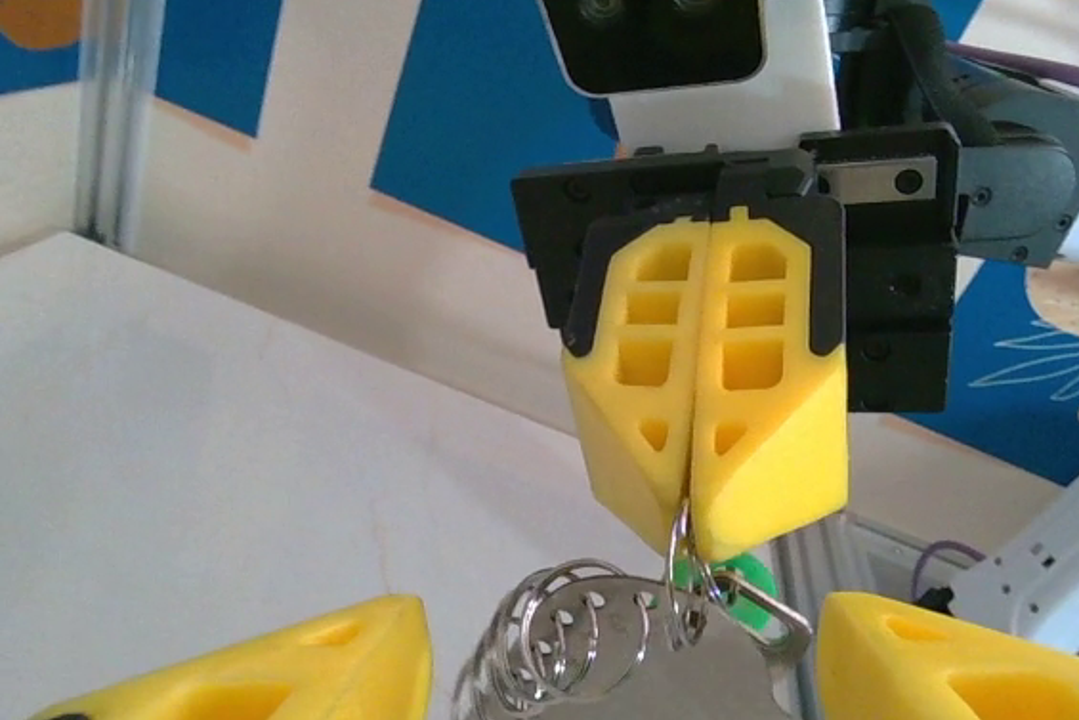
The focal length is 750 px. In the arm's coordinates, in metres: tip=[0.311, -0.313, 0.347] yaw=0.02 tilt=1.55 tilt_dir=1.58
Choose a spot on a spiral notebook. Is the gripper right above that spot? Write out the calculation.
Spiral notebook: at (554, 631)
Spot straight below the gripper: below the image
Gap right in the image ≈ -0.002 m
Gap up in the image ≈ 0.023 m
Image right, in the arm's axes = (cos(yaw), sin(yaw)) = (cos(0.02), sin(0.02)) = (1.000, 0.020)
Image up, in the arm's axes = (-sin(yaw), cos(yaw)) = (-0.020, 1.000)
Move = gap right × image right + gap up × image up = -0.002 × (1.000, 0.020) + 0.023 × (-0.020, 1.000) = (-0.002, 0.023) m
Goal = tip + move = (0.311, -0.313) + (-0.002, 0.023) = (0.309, -0.290) m
Length of the move = √((-0.002)² + 0.023²) = 0.023 m
Lined up (within 0.02 m)? 0.023 ≥ 0.02, so no
